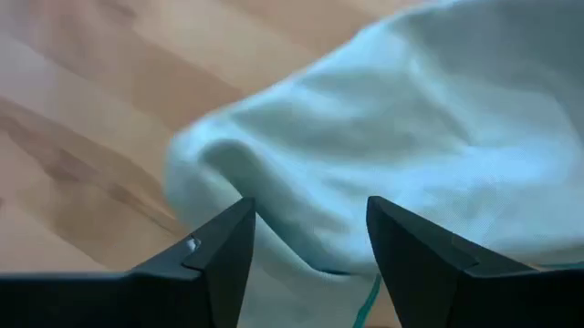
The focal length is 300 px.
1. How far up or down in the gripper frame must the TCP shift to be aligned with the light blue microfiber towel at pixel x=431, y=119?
Up 22 mm
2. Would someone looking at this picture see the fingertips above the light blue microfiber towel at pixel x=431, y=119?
No
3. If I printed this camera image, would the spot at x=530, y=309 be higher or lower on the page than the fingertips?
Lower
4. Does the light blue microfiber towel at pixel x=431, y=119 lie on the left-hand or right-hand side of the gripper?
Right
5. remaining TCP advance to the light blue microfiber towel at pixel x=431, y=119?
57 mm
